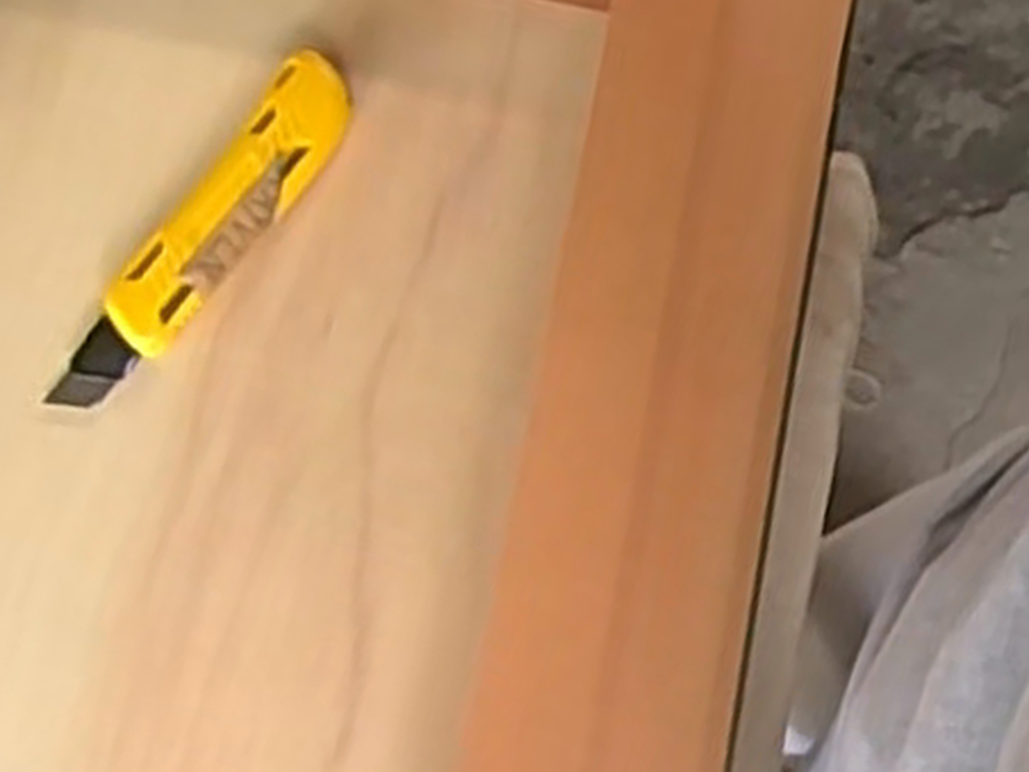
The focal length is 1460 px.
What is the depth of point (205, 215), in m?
0.55
